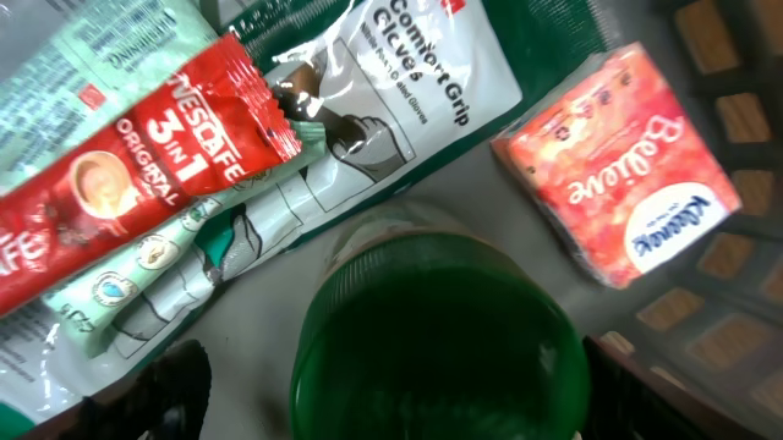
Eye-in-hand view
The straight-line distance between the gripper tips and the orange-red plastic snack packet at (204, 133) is 7.4 cm.
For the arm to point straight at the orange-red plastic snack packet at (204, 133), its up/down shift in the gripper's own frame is 4.7 cm up.
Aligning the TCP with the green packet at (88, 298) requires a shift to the left.
